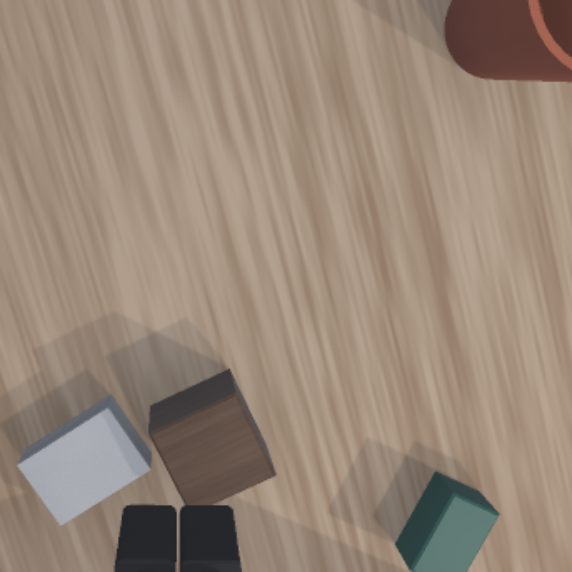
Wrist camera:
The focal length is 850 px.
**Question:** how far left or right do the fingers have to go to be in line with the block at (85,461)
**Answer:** Left by 43mm

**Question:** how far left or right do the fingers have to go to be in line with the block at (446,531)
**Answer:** Right by 124mm

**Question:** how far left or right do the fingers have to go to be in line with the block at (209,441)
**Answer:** Right by 13mm

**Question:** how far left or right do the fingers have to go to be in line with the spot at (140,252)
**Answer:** Left by 18mm

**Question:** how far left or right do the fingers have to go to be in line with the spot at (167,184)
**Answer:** Left by 5mm

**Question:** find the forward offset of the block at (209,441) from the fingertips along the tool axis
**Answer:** 188mm

